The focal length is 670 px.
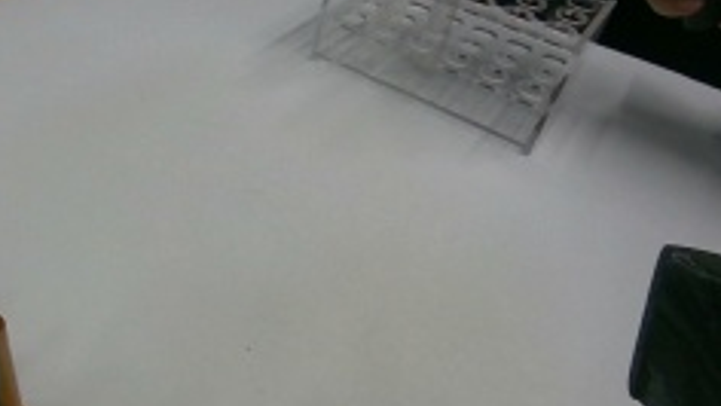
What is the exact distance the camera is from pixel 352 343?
0.276 metres

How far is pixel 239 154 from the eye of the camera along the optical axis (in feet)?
1.169

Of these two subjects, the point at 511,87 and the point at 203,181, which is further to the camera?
the point at 511,87

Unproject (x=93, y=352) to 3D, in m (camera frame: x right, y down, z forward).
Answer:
(-0.102, 0.057, 0.239)

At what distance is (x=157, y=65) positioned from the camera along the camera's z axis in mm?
405

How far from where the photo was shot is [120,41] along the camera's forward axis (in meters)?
0.419

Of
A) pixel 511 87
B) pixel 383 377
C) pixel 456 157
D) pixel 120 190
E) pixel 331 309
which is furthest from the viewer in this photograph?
pixel 511 87

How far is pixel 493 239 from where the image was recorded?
350 mm

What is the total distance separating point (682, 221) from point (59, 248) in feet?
1.096

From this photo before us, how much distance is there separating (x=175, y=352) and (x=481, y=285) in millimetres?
148

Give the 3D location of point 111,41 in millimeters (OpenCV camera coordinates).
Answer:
(-161, -105, 416)

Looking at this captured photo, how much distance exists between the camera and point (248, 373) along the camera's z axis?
0.824 feet

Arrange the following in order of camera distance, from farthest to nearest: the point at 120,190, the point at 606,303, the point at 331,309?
the point at 606,303 → the point at 120,190 → the point at 331,309

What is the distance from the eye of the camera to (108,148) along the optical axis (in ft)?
1.094

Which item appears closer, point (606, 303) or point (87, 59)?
point (606, 303)

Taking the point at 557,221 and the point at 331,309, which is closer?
the point at 331,309

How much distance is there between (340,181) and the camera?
35.8 centimetres

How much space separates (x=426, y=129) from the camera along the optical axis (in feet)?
1.360

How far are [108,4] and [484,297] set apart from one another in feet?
1.062

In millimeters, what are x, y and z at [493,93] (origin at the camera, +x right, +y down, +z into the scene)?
(82, -69, 446)

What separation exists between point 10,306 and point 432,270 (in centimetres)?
18.9

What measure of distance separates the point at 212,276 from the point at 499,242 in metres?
0.149

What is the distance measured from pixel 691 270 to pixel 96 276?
23.9 cm
